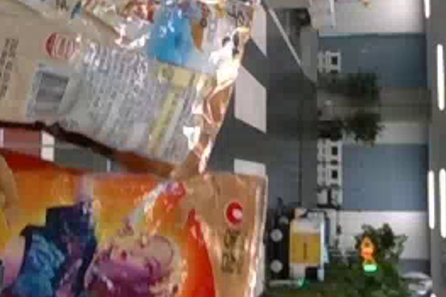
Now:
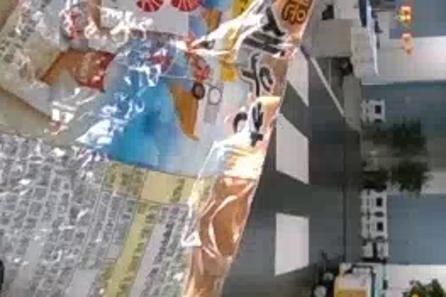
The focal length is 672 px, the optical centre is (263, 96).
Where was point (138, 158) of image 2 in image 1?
[171, 60]
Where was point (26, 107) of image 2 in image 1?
[112, 30]
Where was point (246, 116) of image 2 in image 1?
[230, 38]
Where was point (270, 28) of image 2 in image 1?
out of view
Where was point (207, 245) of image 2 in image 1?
[206, 114]
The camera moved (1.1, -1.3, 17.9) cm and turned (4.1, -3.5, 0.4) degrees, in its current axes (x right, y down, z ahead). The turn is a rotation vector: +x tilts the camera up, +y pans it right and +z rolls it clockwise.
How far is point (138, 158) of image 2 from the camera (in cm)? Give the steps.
Match in image 1: (171, 60)
Lens distortion: small
With the camera's turn undone = (171, 60) rotated by (-4.1, 3.5, -0.4) degrees = (213, 109)
Disparity in x = 213 - 138 = 75 px
Pixels from centre = 213 - 263 = -50 px
Depth = (focal length * move right - pixels from centre * move ahead) / disparity = (672 * 1.1 - (-50) * 17.9) / 75 = (739.2 - (-895)) / 75 = 1634.2 / 75 = 21.8 cm
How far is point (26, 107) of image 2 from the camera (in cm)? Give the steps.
Match in image 1: (112, 30)
Lens distortion: small
With the camera's turn undone = (112, 30) rotated by (-4.1, 3.5, -0.4) degrees = (155, 80)
Disparity in x = 155 - 26 = 129 px
Pixels from centre = 155 - 263 = -108 px
Depth = (focal length * move right - pixels from centre * move ahead) / disparity = (672 * 1.1 - (-108) * 17.9) / 129 = (739.2 - (-1933.2)) / 129 = 2672.4 / 129 = 20.7 cm
